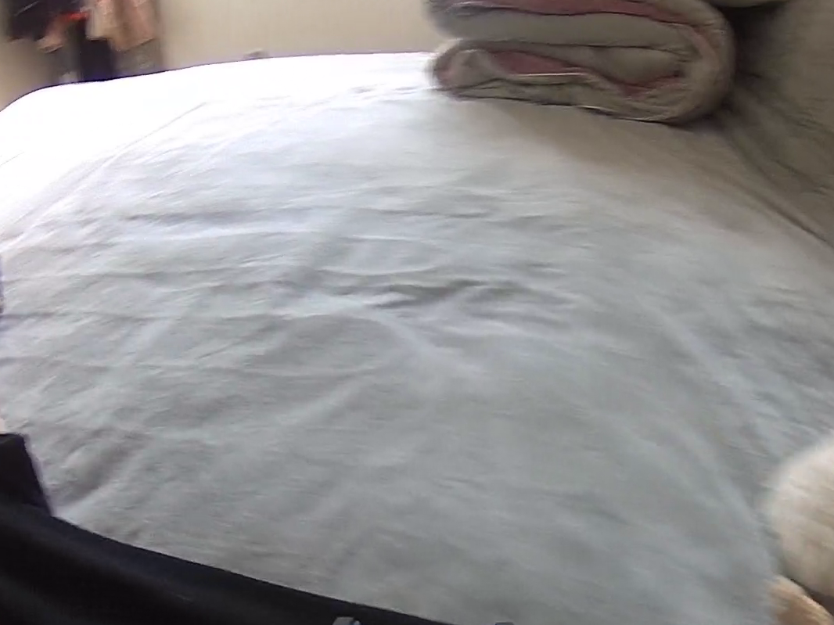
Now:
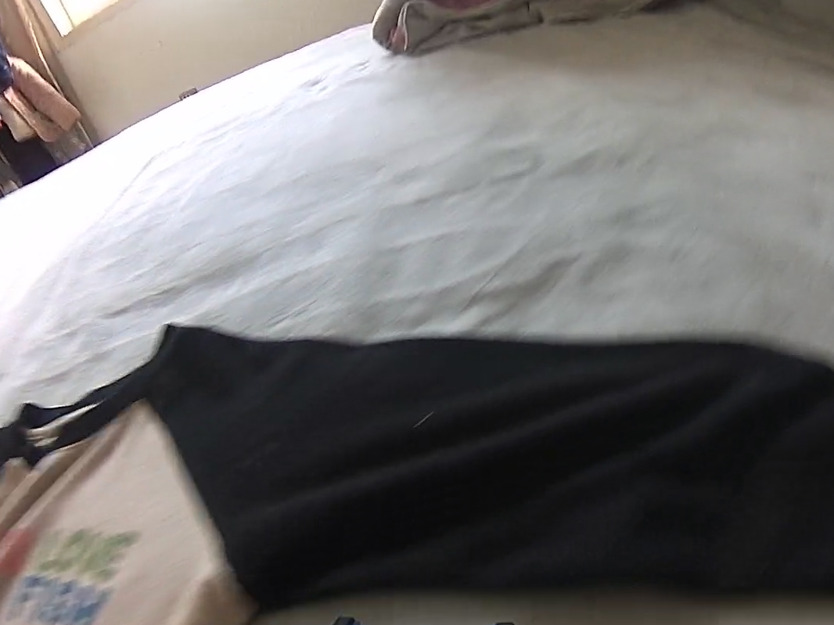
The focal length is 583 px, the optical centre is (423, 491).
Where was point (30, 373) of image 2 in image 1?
[40, 240]
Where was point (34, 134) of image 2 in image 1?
[105, 38]
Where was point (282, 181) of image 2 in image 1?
[297, 163]
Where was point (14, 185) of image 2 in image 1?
[70, 78]
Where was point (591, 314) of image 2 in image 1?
[467, 320]
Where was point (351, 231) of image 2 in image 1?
[329, 217]
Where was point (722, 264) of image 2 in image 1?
[584, 316]
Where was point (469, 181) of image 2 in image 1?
[433, 209]
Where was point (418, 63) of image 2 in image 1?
[453, 104]
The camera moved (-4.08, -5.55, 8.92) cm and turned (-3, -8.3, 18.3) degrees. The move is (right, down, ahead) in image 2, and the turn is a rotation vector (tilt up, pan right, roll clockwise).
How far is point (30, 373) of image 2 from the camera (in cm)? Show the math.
Match in image 1: (40, 240)
Lens distortion: too large to triangulate
Estimated depth ≈ 43.7 cm
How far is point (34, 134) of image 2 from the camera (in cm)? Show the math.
Match in image 1: (105, 38)
Lens distortion: too large to triangulate
Estimated depth ≈ 171.9 cm
